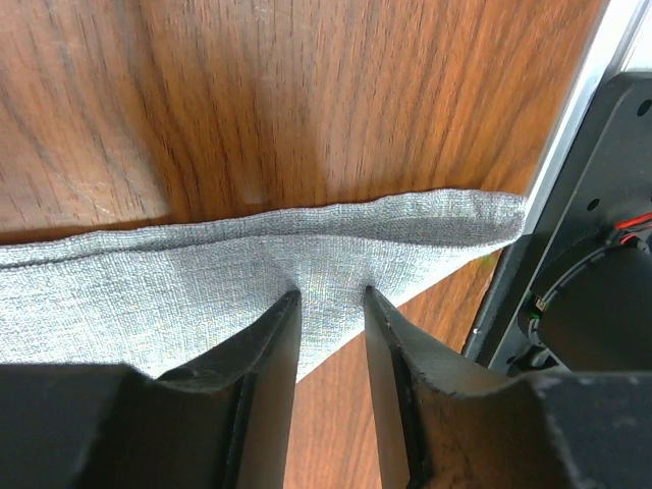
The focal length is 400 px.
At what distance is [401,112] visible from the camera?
12.4cm

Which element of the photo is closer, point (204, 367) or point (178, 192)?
point (204, 367)

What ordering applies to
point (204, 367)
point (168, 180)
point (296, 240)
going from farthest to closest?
point (296, 240), point (168, 180), point (204, 367)

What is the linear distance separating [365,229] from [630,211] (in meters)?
0.133

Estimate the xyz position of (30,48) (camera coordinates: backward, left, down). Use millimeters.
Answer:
(-84, 64, -43)

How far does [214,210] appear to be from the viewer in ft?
0.394

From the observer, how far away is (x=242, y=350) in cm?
8.9

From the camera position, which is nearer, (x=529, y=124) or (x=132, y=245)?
(x=132, y=245)

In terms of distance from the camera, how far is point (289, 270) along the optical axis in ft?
0.449

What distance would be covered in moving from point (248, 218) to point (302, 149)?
0.027 metres

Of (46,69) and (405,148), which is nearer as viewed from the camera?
(46,69)

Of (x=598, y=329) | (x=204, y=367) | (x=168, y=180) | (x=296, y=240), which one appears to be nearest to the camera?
(x=204, y=367)

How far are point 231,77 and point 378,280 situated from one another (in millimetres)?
83

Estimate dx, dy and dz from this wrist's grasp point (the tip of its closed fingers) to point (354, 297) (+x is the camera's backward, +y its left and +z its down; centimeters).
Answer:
(0.0, -0.9, 0.0)

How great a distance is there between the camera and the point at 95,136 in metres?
0.097

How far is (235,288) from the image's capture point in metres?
0.135

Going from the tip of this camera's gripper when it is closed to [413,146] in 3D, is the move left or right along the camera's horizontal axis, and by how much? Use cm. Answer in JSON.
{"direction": "right", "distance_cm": 2.8}

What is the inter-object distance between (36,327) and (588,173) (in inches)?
7.91

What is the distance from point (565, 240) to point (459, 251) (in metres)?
0.064

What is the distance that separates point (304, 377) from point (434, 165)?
11.0 centimetres

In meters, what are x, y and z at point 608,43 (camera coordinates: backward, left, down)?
(-0.135, -0.094, -0.071)

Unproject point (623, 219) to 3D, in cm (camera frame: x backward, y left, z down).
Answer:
(-18.4, -13.4, -1.5)

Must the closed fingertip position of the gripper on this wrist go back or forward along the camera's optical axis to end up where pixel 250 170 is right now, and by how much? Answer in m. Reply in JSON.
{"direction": "back", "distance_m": 0.032}

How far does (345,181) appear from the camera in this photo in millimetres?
131

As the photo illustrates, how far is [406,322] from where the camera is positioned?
109 mm

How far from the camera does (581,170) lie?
15.8 centimetres

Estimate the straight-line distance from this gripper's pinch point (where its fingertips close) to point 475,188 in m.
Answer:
0.070
